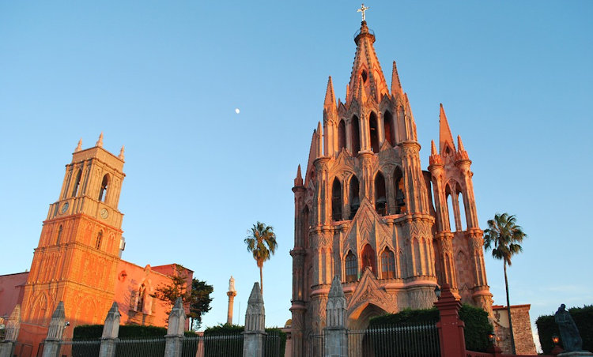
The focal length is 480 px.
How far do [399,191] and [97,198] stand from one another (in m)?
28.1

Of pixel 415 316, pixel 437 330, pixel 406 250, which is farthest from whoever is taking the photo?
pixel 406 250

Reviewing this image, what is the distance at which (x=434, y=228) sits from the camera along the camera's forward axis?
3828cm

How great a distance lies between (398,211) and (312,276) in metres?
8.52

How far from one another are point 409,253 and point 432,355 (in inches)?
665

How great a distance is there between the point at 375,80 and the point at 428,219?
1569 cm

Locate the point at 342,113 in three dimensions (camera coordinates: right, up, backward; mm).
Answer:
(4059, 5725, -41750)

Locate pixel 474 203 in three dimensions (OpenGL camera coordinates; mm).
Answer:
(14097, -1978, -37781)

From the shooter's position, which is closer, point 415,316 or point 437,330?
point 437,330

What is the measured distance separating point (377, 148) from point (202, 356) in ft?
84.0

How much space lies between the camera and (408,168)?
115ft

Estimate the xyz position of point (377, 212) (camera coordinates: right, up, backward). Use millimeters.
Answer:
(6335, -2627, -37188)

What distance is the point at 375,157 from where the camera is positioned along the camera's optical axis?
37969 millimetres

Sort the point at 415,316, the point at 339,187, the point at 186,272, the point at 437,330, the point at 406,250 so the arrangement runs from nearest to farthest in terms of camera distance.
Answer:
the point at 437,330
the point at 415,316
the point at 406,250
the point at 339,187
the point at 186,272

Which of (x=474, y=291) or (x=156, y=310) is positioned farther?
(x=156, y=310)

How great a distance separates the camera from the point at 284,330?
130 ft

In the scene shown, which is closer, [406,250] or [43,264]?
[406,250]

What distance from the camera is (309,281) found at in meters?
38.0

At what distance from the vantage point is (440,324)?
618 inches

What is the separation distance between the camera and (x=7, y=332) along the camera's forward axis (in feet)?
86.2

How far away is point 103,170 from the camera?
153ft

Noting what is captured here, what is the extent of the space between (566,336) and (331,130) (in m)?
26.6

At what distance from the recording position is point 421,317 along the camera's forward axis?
2191cm
